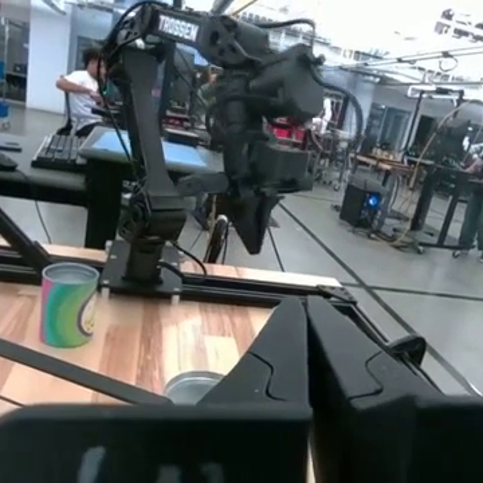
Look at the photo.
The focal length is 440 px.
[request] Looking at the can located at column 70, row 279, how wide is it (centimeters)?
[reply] around 5.9 centimeters
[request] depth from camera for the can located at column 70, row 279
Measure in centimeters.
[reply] around 53.2 centimeters
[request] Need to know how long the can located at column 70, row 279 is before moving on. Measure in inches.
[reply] around 4.1 inches
